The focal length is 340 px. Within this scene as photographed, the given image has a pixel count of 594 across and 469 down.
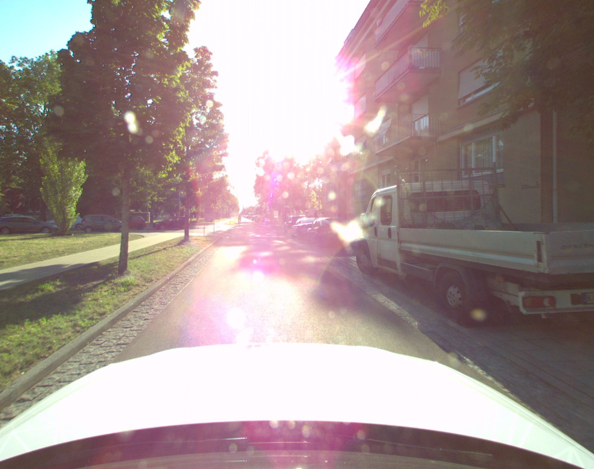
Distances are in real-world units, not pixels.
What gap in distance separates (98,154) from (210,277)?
3.65 metres

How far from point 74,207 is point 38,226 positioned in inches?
370

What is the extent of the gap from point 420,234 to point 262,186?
57.4 metres

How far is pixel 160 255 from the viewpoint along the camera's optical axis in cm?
1228

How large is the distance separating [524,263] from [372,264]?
4.84 meters

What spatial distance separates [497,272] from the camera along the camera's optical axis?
4.25 meters

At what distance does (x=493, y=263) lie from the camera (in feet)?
14.0

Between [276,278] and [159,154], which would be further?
[276,278]

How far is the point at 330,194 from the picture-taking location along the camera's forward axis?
33.8 meters

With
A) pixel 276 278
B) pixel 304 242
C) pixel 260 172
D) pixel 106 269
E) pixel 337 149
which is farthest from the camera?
pixel 260 172

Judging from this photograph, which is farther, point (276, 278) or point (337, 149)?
point (337, 149)

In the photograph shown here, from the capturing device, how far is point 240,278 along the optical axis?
8.15 m

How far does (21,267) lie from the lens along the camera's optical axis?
867 centimetres

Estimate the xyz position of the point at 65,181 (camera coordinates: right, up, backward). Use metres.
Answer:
(-13.22, 2.97, -18.15)

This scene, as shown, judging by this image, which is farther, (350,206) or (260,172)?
(260,172)

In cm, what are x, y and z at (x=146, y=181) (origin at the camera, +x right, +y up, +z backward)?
(-2365, 817, -5106)

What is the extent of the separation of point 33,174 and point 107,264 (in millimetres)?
33588

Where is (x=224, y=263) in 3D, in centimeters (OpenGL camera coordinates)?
(-229, -90, -1061)

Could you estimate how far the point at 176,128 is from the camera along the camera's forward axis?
293 inches

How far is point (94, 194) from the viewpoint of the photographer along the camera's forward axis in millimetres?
37858

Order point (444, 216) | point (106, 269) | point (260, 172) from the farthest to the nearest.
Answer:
point (260, 172), point (106, 269), point (444, 216)

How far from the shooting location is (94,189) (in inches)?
1481

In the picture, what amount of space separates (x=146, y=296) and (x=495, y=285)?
222 inches
